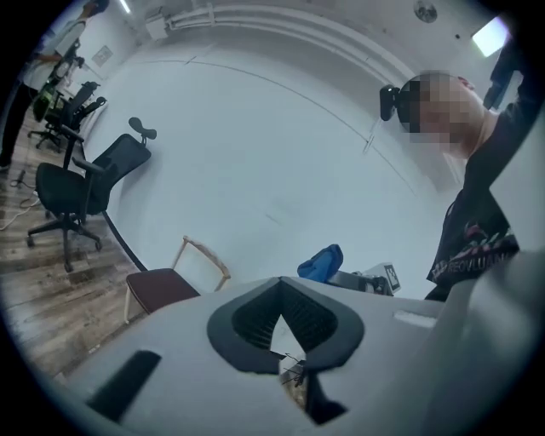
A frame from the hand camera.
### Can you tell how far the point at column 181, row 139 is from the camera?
0.864 m

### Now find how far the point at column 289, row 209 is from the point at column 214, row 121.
0.988 m

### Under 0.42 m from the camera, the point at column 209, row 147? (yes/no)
no

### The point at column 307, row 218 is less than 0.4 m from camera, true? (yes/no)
no

